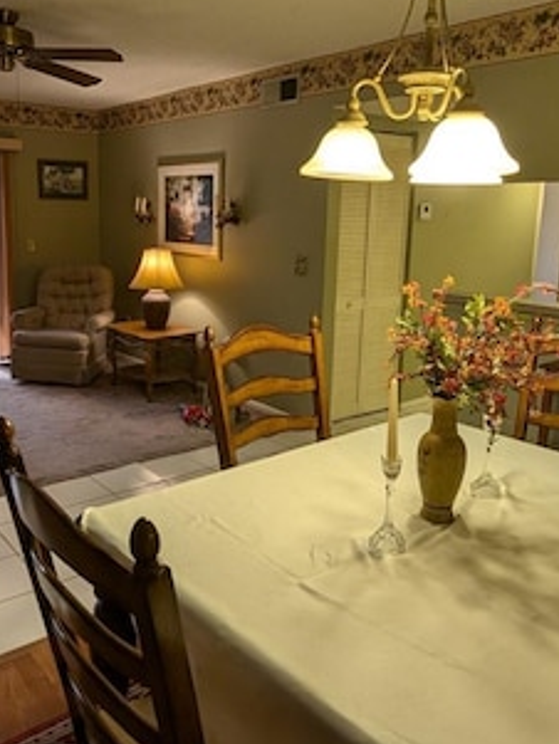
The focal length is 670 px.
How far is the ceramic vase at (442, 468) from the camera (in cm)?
149.1
